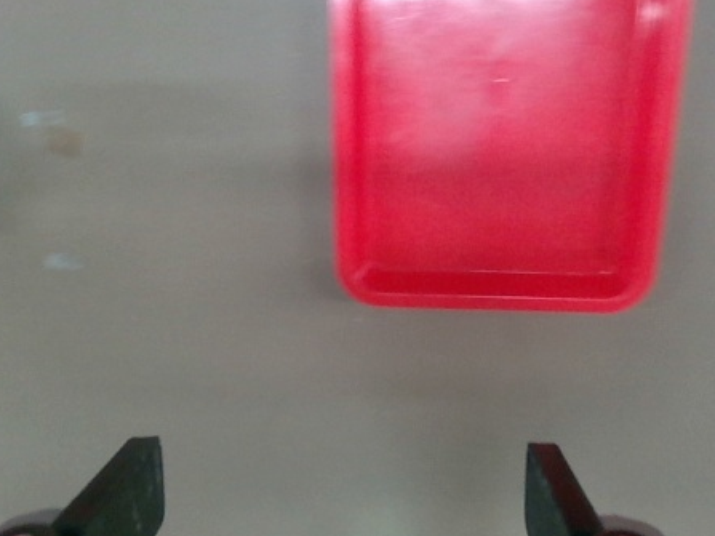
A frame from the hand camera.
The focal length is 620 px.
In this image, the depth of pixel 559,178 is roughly 50.5 cm.
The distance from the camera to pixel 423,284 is 53.2 cm.
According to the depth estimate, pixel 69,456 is 65.9 cm from the camera.
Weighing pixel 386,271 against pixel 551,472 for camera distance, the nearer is pixel 551,472.
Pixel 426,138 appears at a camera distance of 50.6 cm.
